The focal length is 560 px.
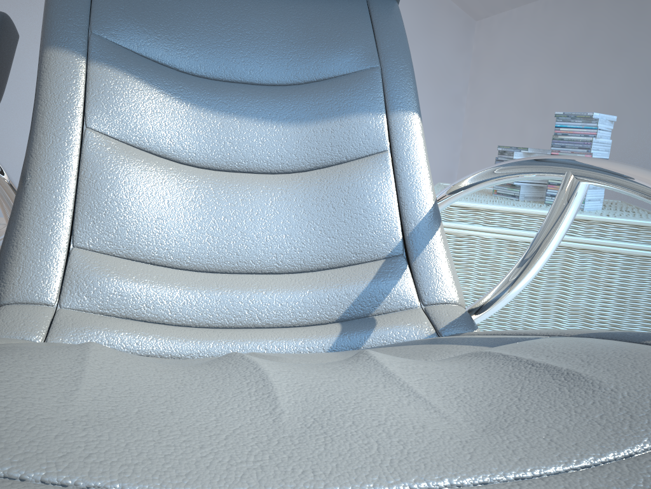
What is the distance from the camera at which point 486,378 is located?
1.38 ft

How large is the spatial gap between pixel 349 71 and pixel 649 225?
988 millimetres

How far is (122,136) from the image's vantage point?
913mm

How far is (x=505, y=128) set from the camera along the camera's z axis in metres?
3.44

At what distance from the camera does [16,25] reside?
3.15 m

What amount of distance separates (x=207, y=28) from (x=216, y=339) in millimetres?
633

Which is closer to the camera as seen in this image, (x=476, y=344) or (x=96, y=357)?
(x=96, y=357)

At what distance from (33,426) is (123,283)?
22.1 inches

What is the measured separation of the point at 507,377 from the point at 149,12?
3.12 feet

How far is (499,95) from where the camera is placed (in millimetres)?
3519

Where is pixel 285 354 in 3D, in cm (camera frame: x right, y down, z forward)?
(-5, 13, 68)

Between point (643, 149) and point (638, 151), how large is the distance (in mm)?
24

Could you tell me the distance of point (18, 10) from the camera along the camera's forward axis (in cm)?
314

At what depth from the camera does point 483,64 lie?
371 cm

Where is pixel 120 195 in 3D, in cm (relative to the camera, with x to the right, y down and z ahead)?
(-31, -8, 86)

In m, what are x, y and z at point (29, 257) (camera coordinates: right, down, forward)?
(-0.40, 0.02, 0.77)

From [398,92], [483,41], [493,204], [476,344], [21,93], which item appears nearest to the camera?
[476,344]

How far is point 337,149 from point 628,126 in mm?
2025

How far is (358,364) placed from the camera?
452mm

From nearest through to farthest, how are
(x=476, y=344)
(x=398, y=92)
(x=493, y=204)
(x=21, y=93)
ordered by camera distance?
(x=476, y=344), (x=398, y=92), (x=493, y=204), (x=21, y=93)

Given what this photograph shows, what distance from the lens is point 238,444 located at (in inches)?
11.3

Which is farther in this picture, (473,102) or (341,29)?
(473,102)
